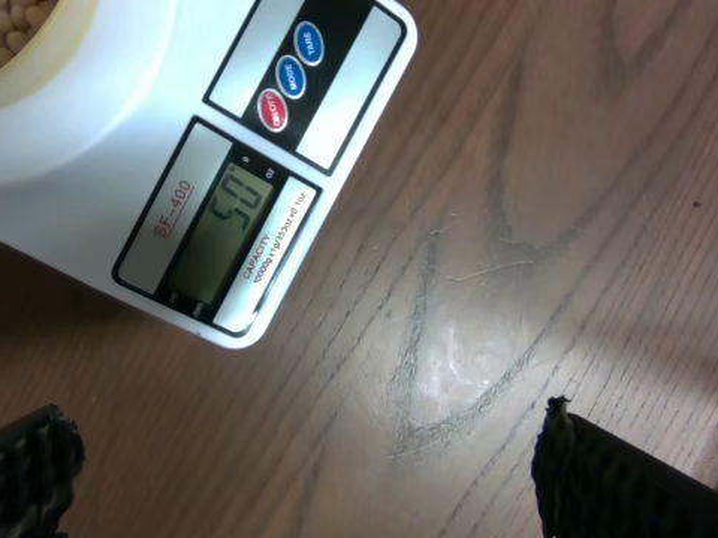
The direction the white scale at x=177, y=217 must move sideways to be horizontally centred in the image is right.
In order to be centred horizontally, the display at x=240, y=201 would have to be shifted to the right.
